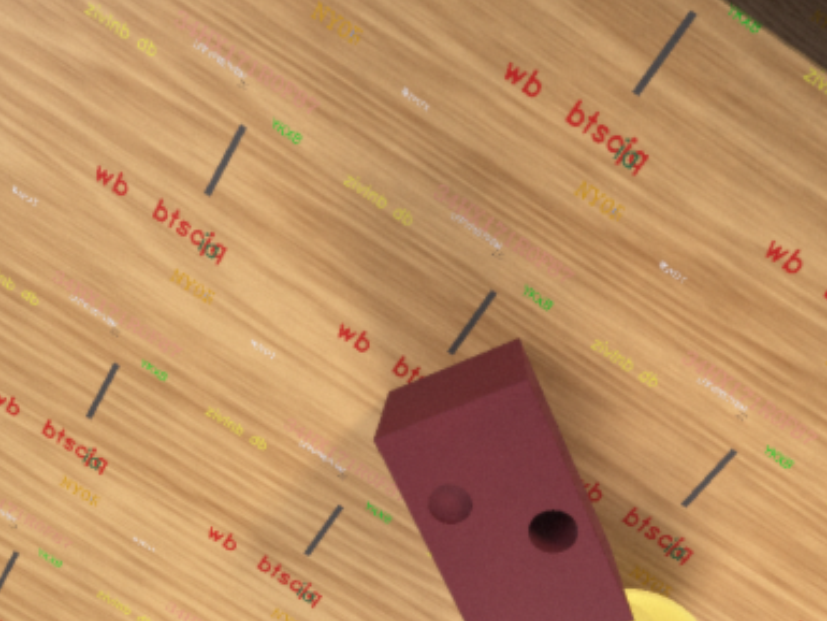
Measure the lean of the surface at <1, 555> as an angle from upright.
about 90 deg
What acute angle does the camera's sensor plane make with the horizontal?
about 14 deg
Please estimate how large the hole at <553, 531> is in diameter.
about 1 inch
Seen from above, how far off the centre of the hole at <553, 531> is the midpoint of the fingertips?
about 4 inches
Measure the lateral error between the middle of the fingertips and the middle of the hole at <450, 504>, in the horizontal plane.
about 3 inches
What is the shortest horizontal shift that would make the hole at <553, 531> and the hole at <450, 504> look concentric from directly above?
about 2 inches
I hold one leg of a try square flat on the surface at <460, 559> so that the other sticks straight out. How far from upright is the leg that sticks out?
about 0 deg
